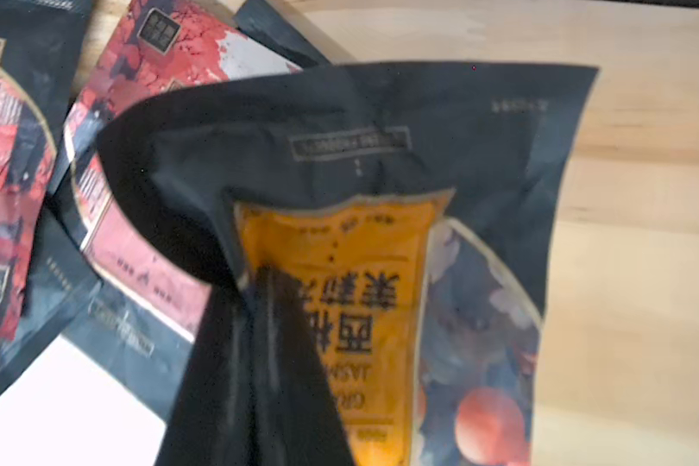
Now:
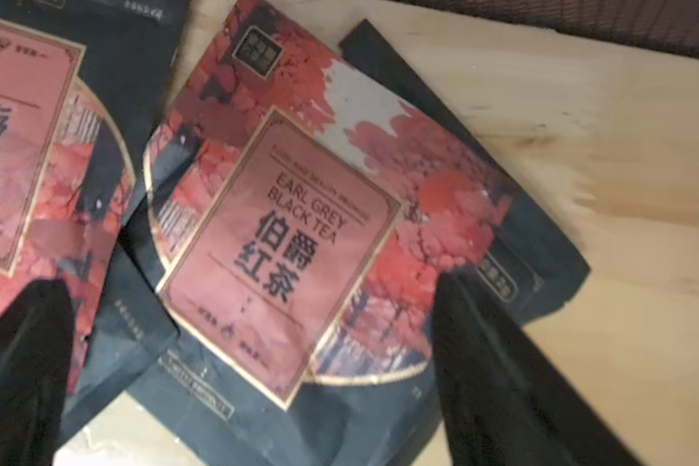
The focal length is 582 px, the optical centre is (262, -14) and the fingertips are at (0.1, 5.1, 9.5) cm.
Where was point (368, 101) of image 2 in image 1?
[259, 65]
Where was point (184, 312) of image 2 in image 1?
[105, 265]
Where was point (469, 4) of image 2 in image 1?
out of view
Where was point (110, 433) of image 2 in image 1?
[51, 372]
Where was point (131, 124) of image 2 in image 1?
[50, 104]
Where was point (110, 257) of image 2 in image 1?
[37, 221]
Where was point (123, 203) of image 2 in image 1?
[46, 173]
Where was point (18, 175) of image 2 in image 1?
out of view
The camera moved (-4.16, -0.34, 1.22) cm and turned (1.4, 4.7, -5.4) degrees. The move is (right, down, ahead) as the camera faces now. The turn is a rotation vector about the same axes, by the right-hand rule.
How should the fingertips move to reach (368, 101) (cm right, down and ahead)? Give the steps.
Match in image 1: (259, 65)
Lens distortion: small
With the camera's turn undone = (259, 65) rotated by (-1.4, -4.7, 5.4) degrees = (203, 77)
Disparity in x = 203 - 368 = -165 px
Pixels from centre = 203 - 262 = -59 px
Depth = (focal length * move right - pixels from centre * move ahead) / disparity = (582 * (-4.16) - (-59) * 1.22) / (-165) = (-2421.12 - (-71.98)) / (-165) = -2349.14 / (-165) = 14.2 cm
Right of the camera ≈ 2.6 cm
Down from the camera ≈ 2.6 cm
Offset = (right, down, depth) - fingertips = (2.6, 2.6, 14.2) - (0.1, 5.1, 9.5) = (2.5, -2.5, 4.7) cm
Between the fingers? no
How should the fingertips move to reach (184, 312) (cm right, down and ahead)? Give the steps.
Match in image 1: (105, 265)
Lens distortion: small
With the camera's turn undone = (105, 265) rotated by (-1.4, -4.7, 5.4) degrees = (23, 272)
Disparity in x = 23 - 184 = -161 px
Pixels from centre = 23 - 262 = -239 px
Depth = (focal length * move right - pixels from centre * move ahead) / disparity = (582 * (-4.16) - (-239) * 1.22) / (-161) = (-2421.12 - (-291.58)) / (-161) = -2129.54 / (-161) = 13.2 cm
Right of the camera ≈ -1.8 cm
Down from the camera ≈ 6.9 cm
Offset = (right, down, depth) - fingertips = (-1.8, 6.9, 13.2) - (0.1, 5.1, 9.5) = (-1.9, 1.8, 3.7) cm
Between the fingers? no
